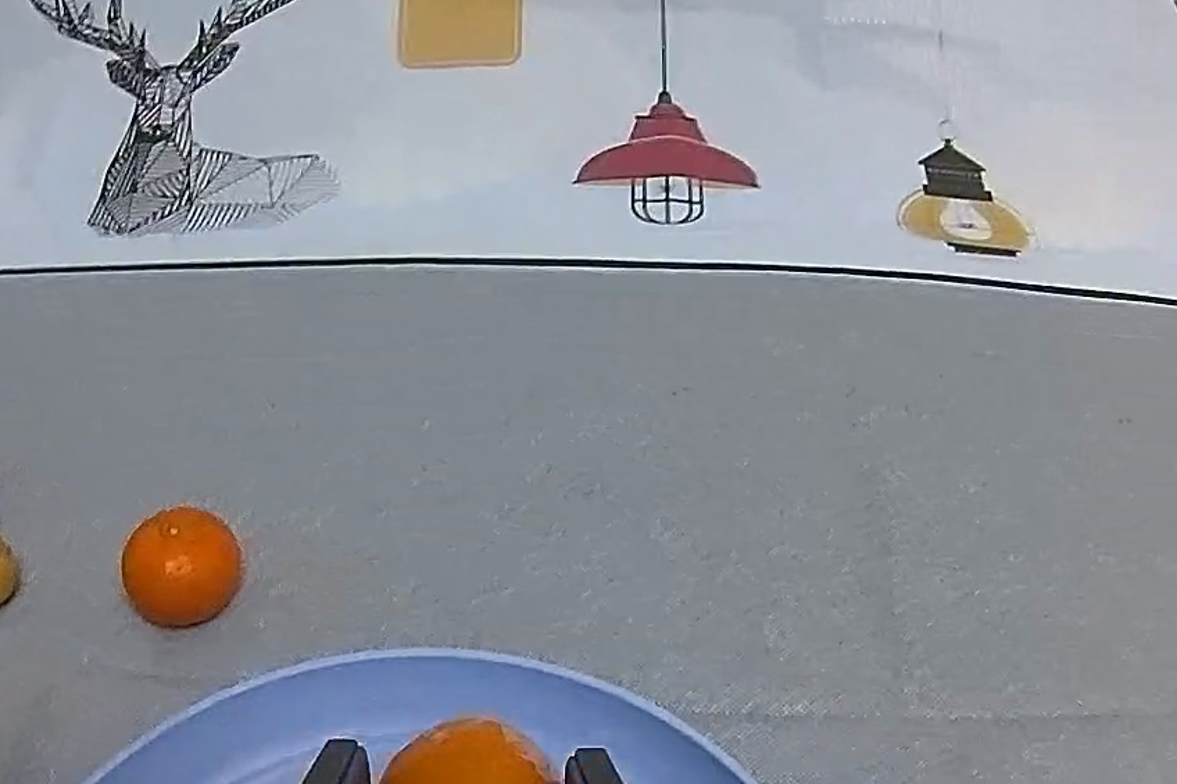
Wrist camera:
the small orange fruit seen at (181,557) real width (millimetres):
37
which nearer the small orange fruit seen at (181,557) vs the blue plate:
blue plate
